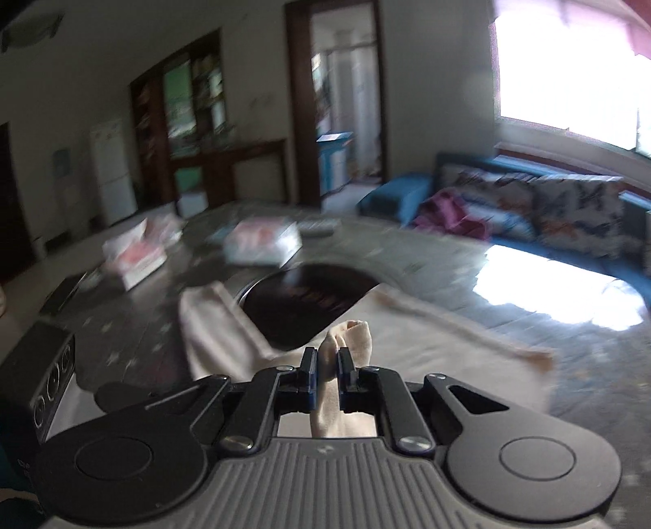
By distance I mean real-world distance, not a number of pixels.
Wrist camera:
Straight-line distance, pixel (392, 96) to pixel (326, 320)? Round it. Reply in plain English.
That's roughly 2.0 m.
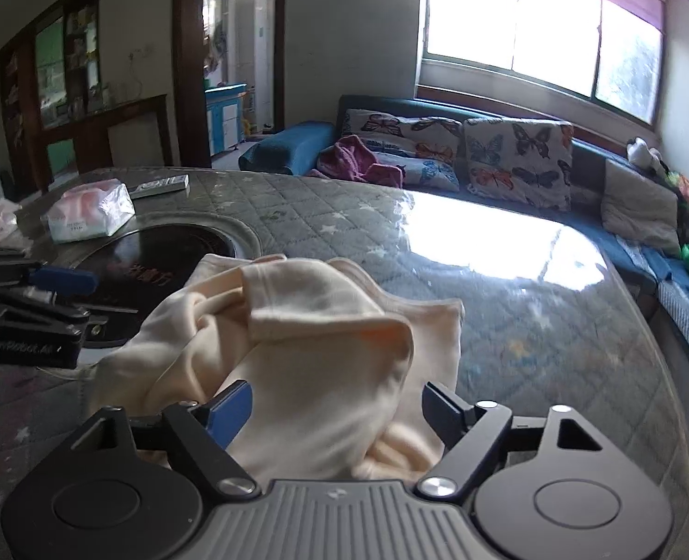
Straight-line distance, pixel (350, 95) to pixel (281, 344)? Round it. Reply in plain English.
That's roughly 1.9 m.
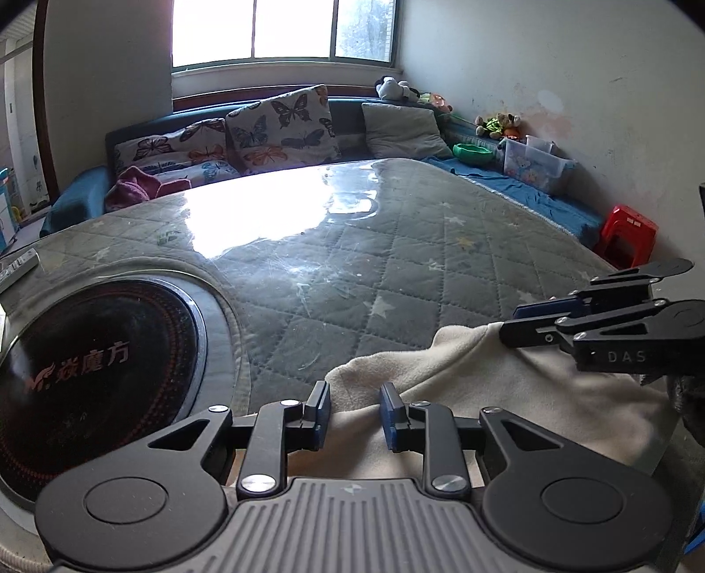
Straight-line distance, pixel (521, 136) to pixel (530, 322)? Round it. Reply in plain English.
That's roughly 2.3 m.
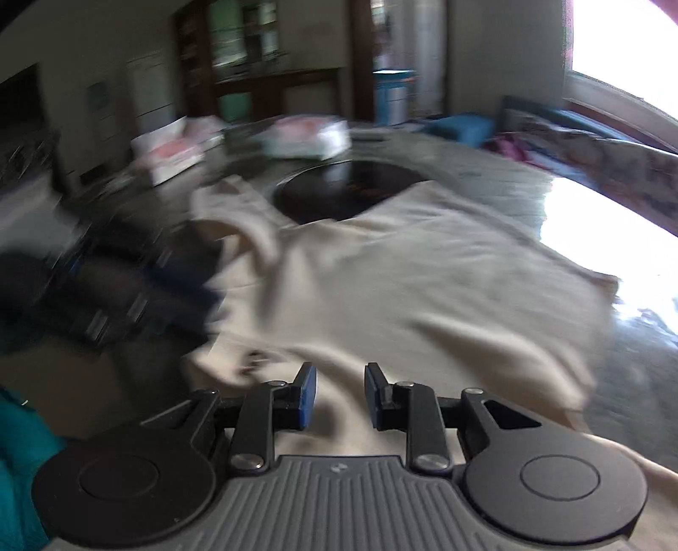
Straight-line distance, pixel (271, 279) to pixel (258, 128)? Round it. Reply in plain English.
That's roughly 0.7 m.
